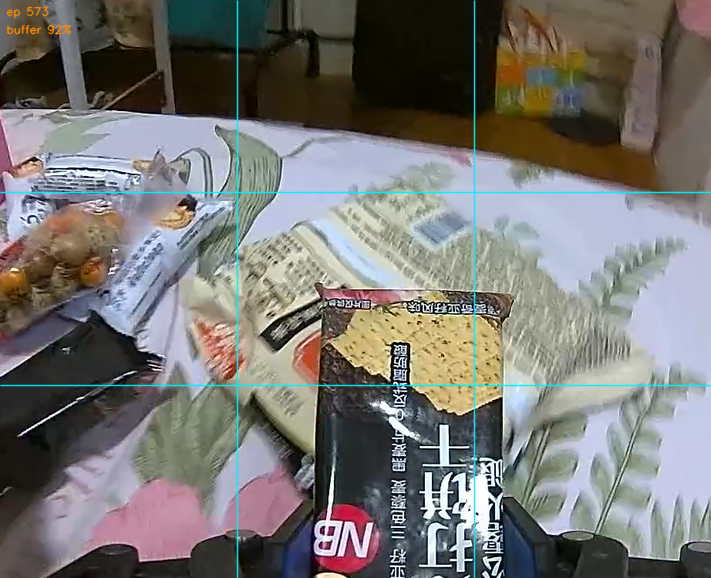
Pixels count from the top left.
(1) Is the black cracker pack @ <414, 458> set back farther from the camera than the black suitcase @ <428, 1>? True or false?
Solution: False
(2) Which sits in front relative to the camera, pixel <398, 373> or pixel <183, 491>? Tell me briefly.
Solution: pixel <398, 373>
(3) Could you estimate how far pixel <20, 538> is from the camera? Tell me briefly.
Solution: Depth: 18.4cm.
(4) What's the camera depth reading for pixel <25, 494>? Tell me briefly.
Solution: I'd estimate 19.9cm.
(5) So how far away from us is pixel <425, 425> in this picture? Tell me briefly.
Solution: Roughly 13.6cm.
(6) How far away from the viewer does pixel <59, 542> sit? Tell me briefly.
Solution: 18.5cm from the camera.
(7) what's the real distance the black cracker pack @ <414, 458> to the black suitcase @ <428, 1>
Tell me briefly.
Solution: Somewhere around 141.7cm.
